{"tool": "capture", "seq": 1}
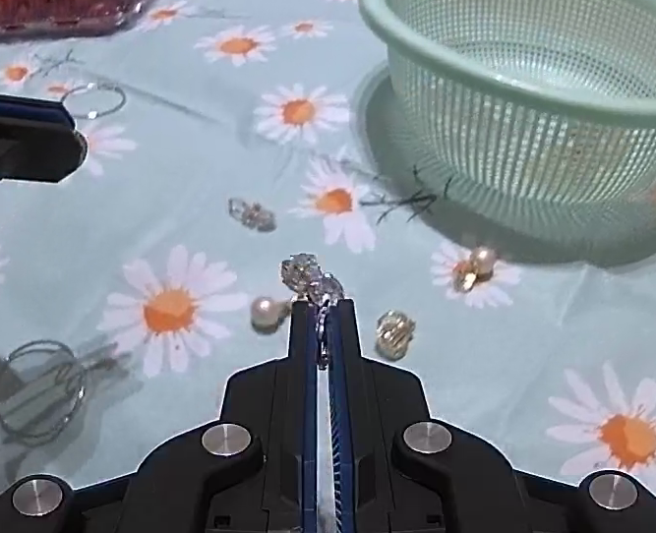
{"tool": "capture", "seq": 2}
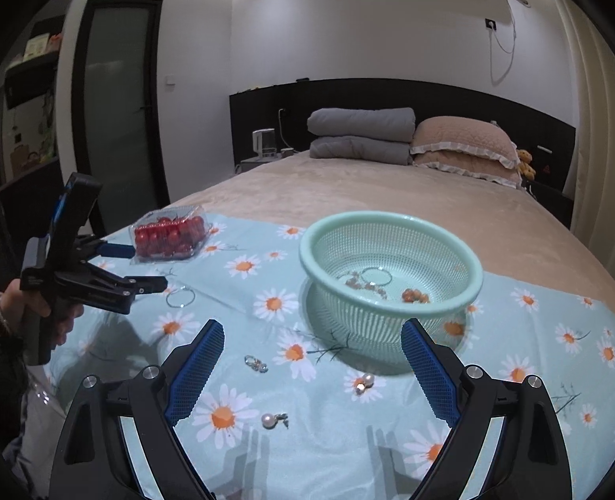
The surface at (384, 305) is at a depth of 0.176 metres.
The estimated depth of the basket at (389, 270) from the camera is 0.349 metres.
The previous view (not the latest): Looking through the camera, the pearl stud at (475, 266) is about 0.259 metres away.
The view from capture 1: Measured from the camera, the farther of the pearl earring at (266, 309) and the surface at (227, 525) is the pearl earring at (266, 309).
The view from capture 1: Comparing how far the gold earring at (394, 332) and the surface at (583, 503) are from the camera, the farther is the gold earring at (394, 332).
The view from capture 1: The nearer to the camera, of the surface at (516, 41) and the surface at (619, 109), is the surface at (619, 109).
